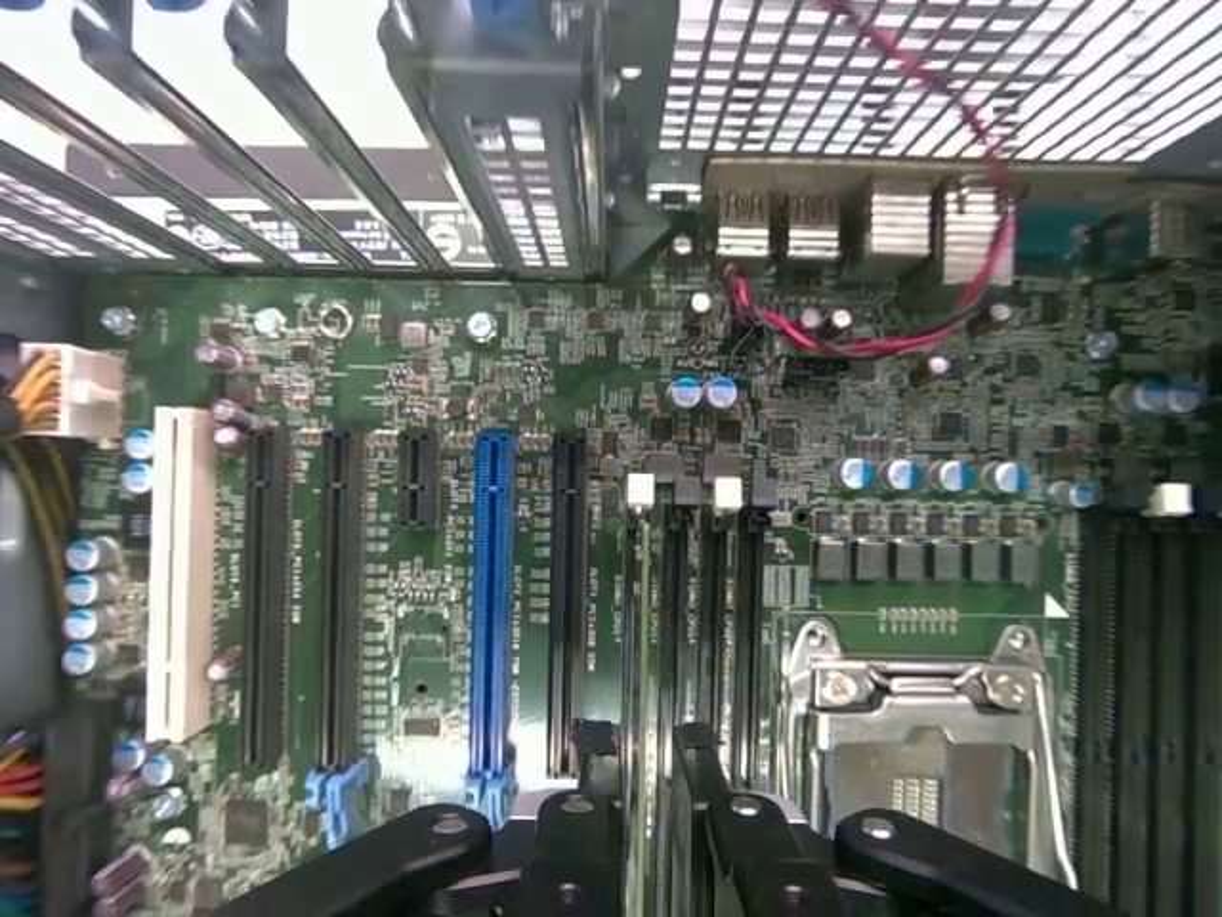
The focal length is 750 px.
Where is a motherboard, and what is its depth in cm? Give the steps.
Location: (482, 516)
Edges: (92, 597), (1077, 567)
Size in pixels = √((1077 - 92)² + (597 - 567)²) = 985 px
True size ≈ 26.8 cm
Distance from the camera = focal length × true size / size in pixels = 750 × 26.8 / 985 = 20.4 cm
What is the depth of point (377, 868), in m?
0.081
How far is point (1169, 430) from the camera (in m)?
0.207
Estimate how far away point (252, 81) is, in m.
0.106
